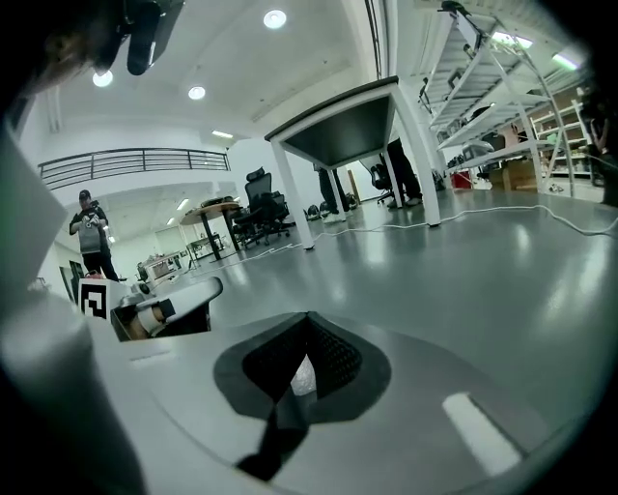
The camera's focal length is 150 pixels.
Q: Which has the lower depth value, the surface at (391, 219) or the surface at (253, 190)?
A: surface at (391, 219)
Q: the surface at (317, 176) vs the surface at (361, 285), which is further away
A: surface at (317, 176)
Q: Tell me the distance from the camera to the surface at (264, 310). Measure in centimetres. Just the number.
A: 38.4
